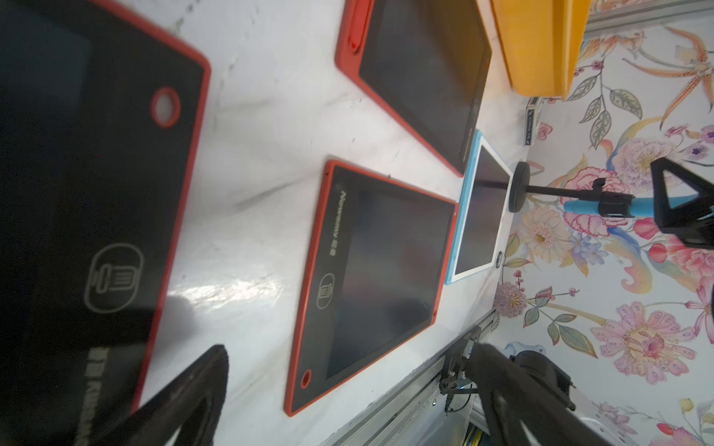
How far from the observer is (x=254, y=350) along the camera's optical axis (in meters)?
0.128

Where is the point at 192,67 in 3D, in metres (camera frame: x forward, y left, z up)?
(0.082, 0.055, 0.049)

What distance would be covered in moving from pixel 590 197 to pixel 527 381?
61.6 cm

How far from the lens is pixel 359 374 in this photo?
0.212 metres

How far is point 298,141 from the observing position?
4.81 inches

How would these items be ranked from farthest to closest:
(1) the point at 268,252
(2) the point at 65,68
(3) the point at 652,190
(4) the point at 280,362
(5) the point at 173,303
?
(3) the point at 652,190
(4) the point at 280,362
(1) the point at 268,252
(5) the point at 173,303
(2) the point at 65,68

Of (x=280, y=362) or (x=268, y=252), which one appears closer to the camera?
(x=268, y=252)

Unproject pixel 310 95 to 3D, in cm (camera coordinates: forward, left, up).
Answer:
(12.2, 2.3, 5.9)

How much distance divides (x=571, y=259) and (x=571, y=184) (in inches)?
7.06

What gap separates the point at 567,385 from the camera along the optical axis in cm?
40.1

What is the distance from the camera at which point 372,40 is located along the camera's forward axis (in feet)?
0.465

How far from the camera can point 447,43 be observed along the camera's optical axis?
0.208m

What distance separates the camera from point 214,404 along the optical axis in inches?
3.44

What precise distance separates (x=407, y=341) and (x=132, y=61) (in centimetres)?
27.9

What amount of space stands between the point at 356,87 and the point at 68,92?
118mm

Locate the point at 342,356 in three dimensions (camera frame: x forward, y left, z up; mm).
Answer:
(182, 11, -90)

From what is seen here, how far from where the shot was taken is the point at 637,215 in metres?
0.493

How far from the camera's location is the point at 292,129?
0.387 feet

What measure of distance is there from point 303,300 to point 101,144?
0.106 meters

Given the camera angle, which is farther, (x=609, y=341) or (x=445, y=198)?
(x=609, y=341)

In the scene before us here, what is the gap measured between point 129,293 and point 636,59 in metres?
0.988

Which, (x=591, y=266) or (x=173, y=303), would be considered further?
(x=591, y=266)

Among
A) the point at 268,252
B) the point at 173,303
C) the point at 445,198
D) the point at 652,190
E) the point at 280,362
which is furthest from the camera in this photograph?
the point at 652,190
